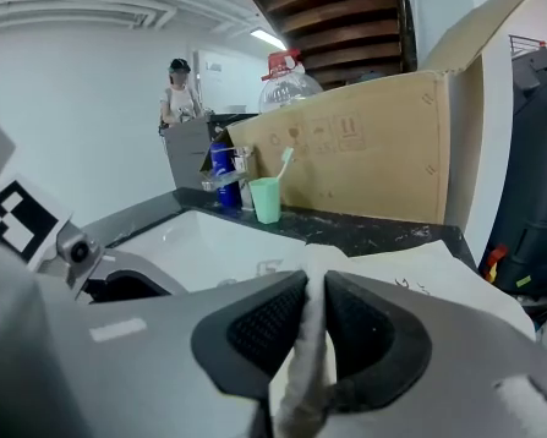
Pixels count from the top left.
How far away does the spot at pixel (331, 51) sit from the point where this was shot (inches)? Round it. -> About 57 inches
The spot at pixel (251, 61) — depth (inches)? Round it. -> About 103 inches
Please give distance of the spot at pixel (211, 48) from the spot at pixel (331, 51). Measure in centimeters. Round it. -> About 185 centimeters
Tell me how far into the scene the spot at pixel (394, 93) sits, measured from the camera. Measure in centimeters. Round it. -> About 20 centimeters
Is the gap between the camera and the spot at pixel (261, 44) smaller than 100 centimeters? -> No
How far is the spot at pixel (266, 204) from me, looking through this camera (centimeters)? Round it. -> About 41 centimeters
